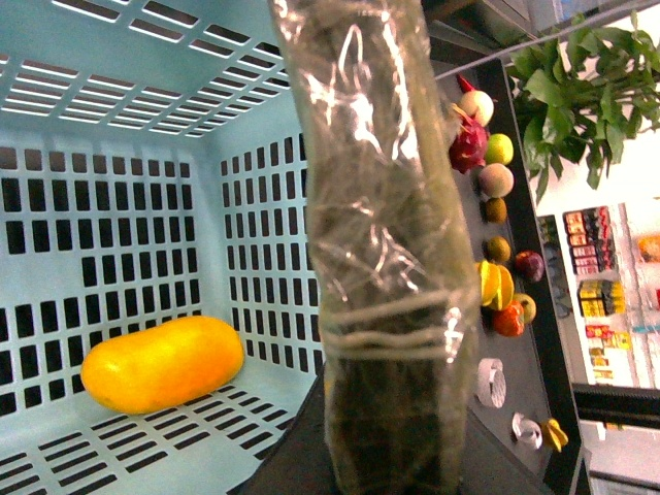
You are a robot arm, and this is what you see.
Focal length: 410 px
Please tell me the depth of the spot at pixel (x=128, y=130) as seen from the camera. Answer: approx. 0.306 m
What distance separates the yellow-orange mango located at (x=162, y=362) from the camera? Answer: approx. 0.282 m
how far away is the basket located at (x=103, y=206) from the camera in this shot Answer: approx. 0.299 m
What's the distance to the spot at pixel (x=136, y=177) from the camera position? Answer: approx. 0.316 m
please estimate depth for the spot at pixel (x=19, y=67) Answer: approx. 0.201 m
